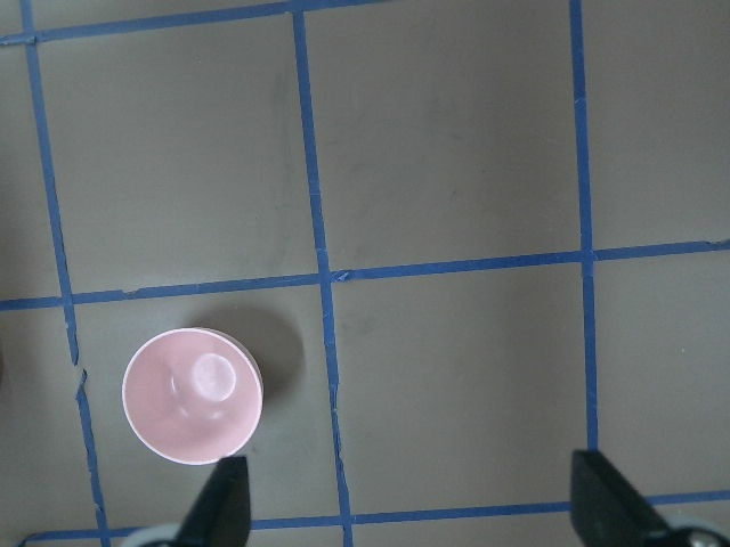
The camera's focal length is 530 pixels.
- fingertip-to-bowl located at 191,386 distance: 387 mm
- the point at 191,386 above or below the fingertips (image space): above
